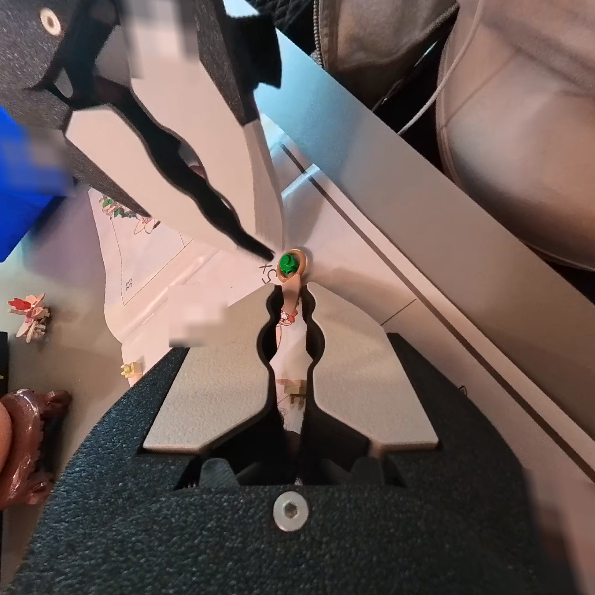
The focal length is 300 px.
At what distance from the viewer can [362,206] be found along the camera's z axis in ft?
0.49

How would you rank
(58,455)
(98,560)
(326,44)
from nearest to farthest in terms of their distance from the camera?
(98,560) → (58,455) → (326,44)

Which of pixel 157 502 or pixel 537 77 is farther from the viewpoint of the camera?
pixel 537 77

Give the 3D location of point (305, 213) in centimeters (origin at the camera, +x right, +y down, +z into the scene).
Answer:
(0.4, -4.6, 16.4)

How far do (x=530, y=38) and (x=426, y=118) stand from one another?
0.492ft

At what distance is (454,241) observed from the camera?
0.408 ft

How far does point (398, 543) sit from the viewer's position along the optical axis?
0.147ft

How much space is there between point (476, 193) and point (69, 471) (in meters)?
0.24

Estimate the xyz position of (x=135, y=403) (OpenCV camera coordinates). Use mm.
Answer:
(-40, 26, 72)

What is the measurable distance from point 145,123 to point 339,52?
0.21 meters

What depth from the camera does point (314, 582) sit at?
0.04 m

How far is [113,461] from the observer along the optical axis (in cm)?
5.9

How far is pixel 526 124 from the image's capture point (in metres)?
0.16

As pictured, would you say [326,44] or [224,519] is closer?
[224,519]

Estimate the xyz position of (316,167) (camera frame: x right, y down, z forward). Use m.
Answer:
(0.011, -0.073, 0.170)

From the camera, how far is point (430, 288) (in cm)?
12.3

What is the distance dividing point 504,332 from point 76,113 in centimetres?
17.5

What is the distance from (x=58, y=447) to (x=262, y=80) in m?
0.27

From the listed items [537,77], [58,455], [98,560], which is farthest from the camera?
[58,455]

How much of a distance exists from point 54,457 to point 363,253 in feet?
0.84

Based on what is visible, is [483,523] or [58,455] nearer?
[483,523]

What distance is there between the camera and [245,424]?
0.07 metres

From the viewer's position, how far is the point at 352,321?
10.1 centimetres
